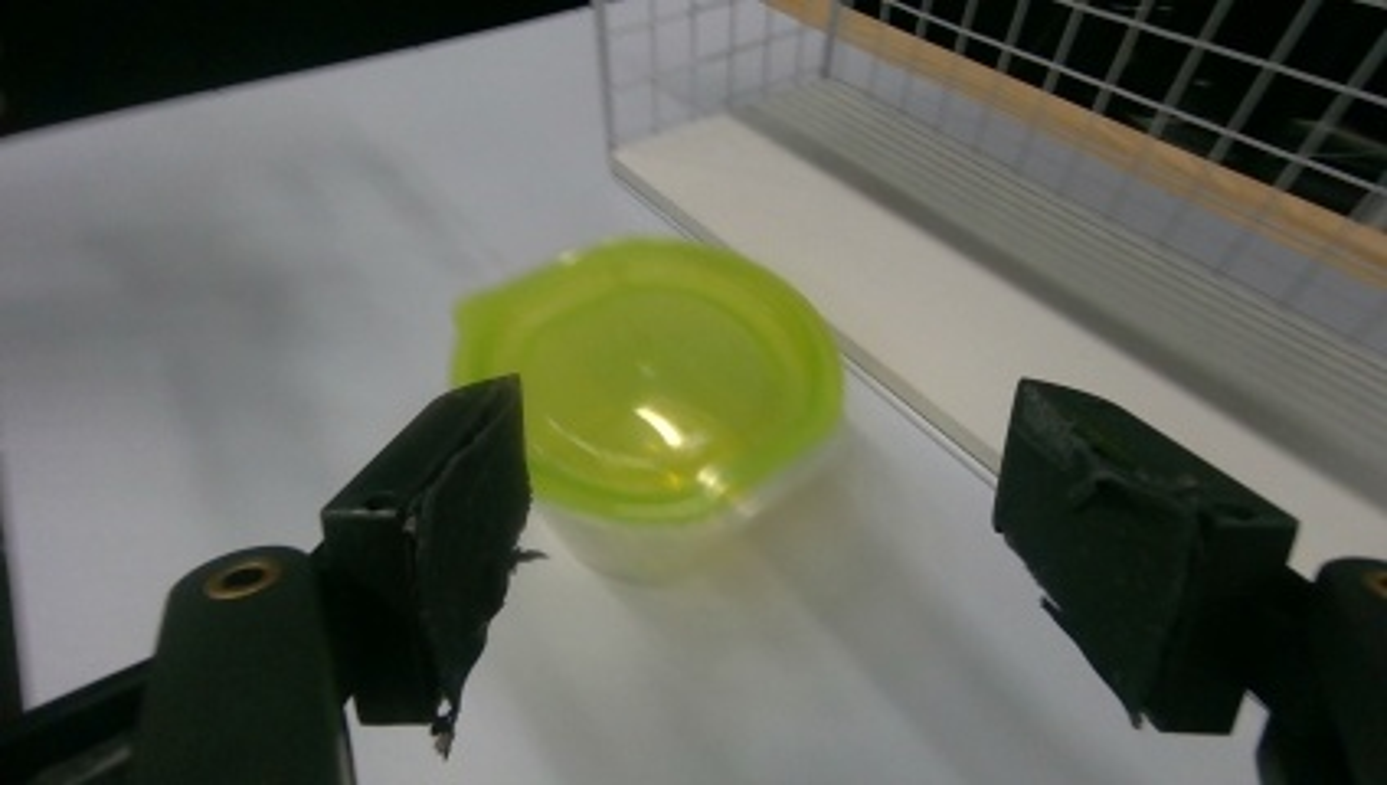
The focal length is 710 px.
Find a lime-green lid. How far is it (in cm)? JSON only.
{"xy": [665, 348], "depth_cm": 20.6}
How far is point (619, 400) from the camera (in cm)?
19.1
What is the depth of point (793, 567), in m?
0.22
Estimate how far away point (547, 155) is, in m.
0.39
